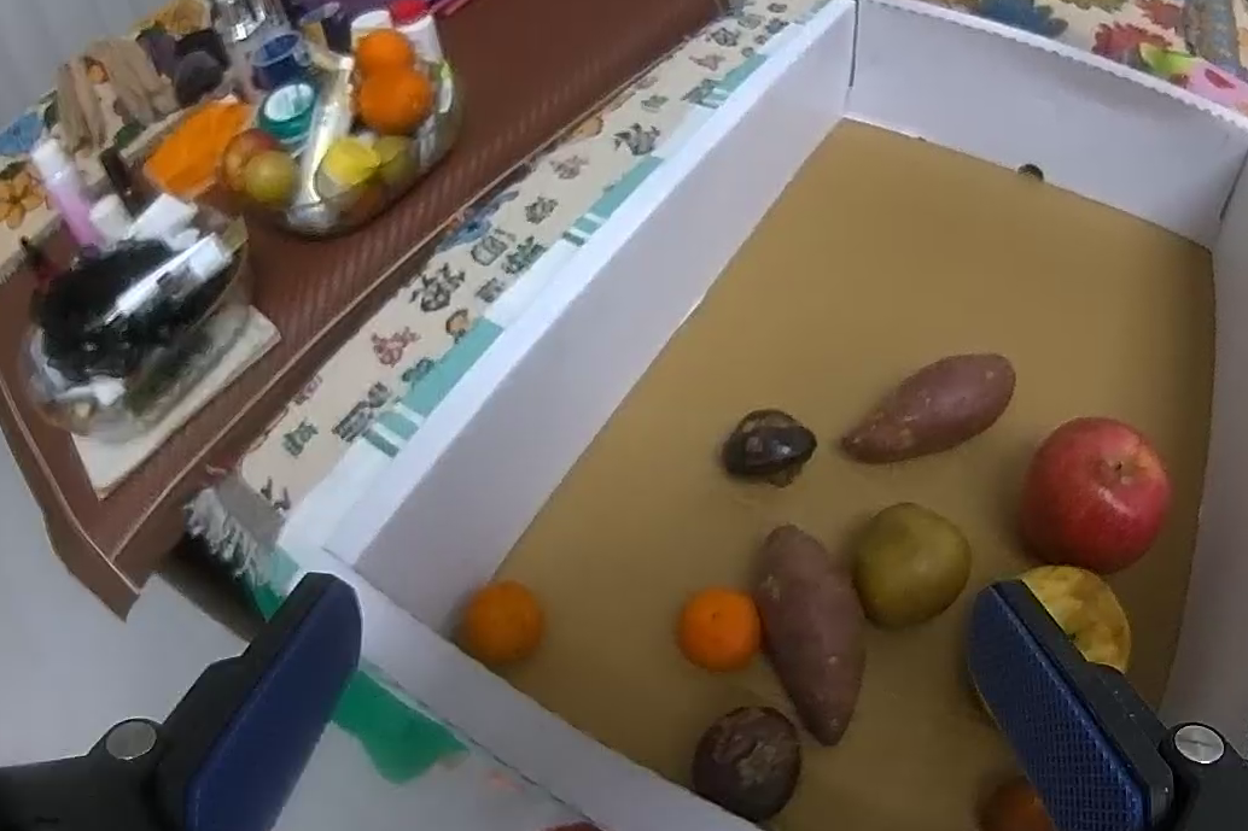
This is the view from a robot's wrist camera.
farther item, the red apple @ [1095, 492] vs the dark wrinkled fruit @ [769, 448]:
dark wrinkled fruit
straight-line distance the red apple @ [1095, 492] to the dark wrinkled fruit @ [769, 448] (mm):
141
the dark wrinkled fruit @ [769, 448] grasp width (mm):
37
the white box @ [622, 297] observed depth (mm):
326
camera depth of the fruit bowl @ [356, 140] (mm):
568
